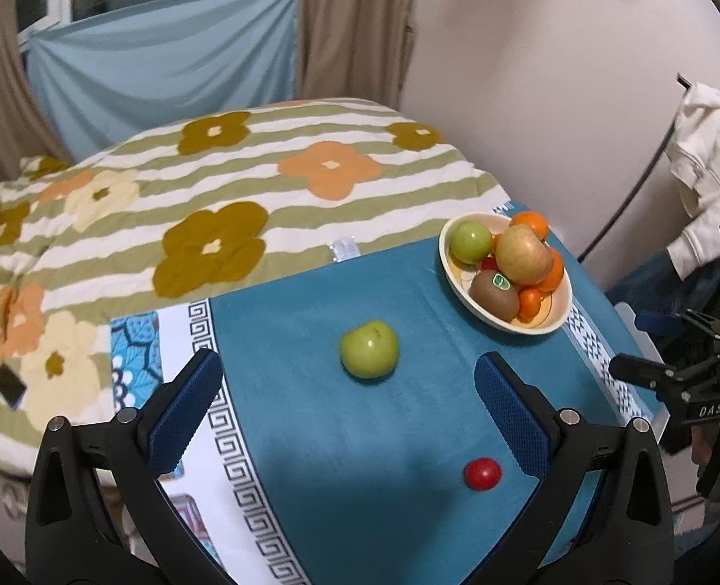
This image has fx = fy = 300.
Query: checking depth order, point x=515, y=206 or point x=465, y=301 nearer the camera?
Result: It's point x=465, y=301.
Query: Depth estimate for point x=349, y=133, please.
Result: That's 35.6 inches.
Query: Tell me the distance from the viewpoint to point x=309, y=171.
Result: Point x=309, y=171 sits about 29.8 inches away.
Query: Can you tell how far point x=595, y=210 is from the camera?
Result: I'd say 27.2 inches.
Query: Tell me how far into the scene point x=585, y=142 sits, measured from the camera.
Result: That's 24.7 inches.
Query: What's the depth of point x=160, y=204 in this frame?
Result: Somewhere near 24.7 inches.
